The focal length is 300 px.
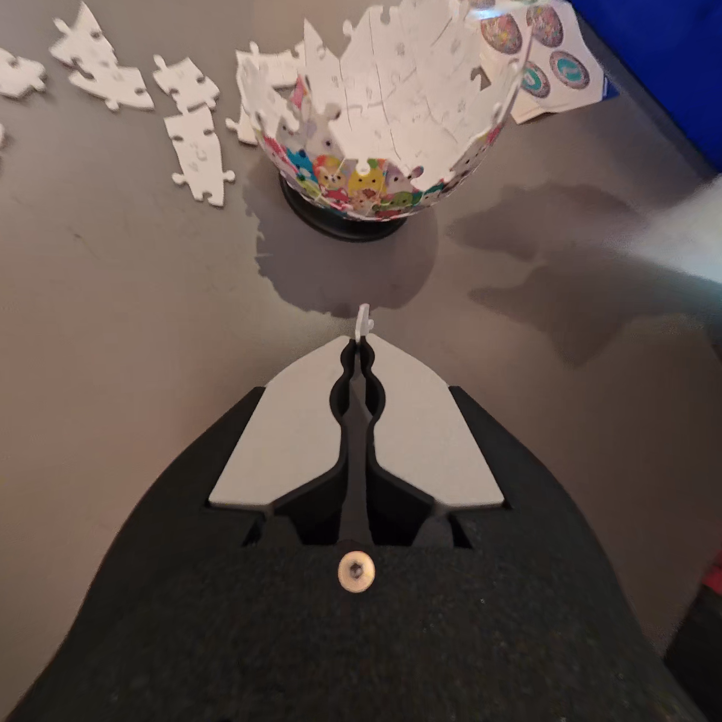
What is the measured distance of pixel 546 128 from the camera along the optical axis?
0.269 meters

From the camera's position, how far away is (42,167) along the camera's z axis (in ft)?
0.535

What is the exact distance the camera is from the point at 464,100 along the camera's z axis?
0.544ft

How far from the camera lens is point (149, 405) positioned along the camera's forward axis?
151 mm

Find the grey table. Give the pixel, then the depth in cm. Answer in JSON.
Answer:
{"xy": [117, 313], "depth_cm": 15.7}

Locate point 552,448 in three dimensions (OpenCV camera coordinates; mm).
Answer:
(126, 57, 199)

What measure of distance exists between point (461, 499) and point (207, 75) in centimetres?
28.4

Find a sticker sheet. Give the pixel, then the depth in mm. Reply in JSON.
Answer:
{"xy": [554, 66], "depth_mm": 292}

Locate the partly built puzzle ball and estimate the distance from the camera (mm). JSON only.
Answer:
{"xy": [375, 128], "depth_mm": 184}

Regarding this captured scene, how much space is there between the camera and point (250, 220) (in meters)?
0.185

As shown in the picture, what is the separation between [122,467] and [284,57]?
281 mm

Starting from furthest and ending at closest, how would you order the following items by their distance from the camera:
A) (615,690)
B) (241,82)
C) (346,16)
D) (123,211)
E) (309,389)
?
(346,16), (123,211), (241,82), (309,389), (615,690)

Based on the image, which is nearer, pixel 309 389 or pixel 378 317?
pixel 309 389

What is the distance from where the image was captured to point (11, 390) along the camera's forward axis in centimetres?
13.9

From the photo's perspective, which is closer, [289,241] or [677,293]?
[289,241]

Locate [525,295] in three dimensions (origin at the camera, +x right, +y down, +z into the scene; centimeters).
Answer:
(12.1, -4.8, 22.2)

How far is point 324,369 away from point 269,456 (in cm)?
3.8

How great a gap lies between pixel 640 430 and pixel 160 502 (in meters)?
0.289

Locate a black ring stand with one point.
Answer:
[343, 222]

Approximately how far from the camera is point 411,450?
0.074m

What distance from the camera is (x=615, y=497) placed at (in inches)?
7.90

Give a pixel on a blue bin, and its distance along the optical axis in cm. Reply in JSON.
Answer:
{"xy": [664, 70], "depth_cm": 29.8}
